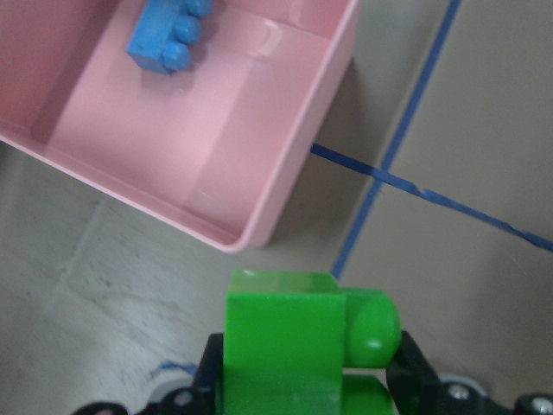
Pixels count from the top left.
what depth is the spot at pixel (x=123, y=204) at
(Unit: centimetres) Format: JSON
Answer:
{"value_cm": 41.8}
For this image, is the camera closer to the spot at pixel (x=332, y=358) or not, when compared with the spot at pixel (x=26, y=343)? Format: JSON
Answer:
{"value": true}
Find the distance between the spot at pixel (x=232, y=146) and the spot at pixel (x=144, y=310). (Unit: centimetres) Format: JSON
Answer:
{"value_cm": 18.3}
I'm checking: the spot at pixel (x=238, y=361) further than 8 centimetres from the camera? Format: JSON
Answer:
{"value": true}
